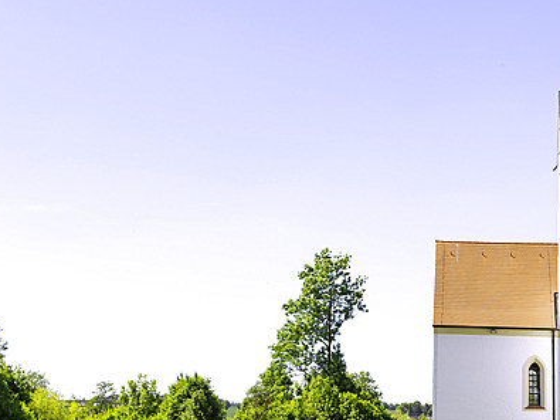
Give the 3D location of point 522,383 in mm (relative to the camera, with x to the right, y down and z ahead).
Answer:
(11172, 8003, 36080)

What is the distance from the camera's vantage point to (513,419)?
35.6 metres

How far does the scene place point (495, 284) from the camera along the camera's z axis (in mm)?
38341

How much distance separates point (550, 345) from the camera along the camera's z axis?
36267mm

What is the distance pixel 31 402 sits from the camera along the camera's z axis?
3132cm

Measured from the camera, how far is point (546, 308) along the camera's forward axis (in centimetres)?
3701

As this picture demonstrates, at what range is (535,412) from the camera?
35576 mm

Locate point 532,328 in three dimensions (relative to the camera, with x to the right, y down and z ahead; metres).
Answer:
(11.77, 5.52, 36.64)

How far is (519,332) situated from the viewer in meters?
36.7

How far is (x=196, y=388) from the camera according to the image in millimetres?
30098

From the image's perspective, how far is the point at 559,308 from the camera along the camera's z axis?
34780 millimetres

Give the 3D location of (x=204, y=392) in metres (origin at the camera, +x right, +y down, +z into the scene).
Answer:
(-2.74, 6.80, 30.11)
